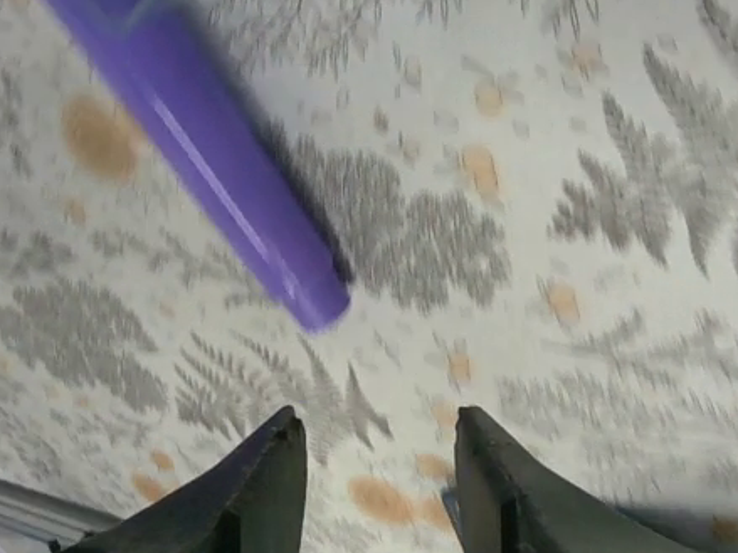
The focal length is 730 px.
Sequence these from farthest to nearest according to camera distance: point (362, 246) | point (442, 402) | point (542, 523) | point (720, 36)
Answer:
point (442, 402) → point (362, 246) → point (720, 36) → point (542, 523)

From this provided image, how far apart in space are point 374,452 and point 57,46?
24.0 cm

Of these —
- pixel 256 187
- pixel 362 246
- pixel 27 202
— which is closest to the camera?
pixel 256 187

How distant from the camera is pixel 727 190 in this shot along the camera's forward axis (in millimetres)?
218

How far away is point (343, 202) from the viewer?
0.287m

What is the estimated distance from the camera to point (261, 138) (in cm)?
28.8

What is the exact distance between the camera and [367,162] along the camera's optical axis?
27.2cm

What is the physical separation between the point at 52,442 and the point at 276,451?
52.0 cm

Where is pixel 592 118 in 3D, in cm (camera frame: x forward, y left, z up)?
(22.4, -6.8, 4.8)

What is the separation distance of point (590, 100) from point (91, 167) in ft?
0.756

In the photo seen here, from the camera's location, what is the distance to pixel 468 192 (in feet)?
0.850

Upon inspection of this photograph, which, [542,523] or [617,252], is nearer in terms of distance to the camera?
[542,523]

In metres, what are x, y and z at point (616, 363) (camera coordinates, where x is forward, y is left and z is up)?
(0.274, -0.094, -0.034)

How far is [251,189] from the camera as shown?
0.888ft

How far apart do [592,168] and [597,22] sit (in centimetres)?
4.6

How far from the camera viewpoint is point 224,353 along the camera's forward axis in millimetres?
387

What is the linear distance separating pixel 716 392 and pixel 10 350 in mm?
441

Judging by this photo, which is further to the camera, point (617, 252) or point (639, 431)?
point (639, 431)

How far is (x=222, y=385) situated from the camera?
0.405 meters

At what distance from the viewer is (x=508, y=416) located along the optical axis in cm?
31.7

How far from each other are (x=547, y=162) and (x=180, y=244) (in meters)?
0.184

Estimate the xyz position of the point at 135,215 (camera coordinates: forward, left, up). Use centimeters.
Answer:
(34.9, 11.1, 2.8)

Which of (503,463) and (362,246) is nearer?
(503,463)
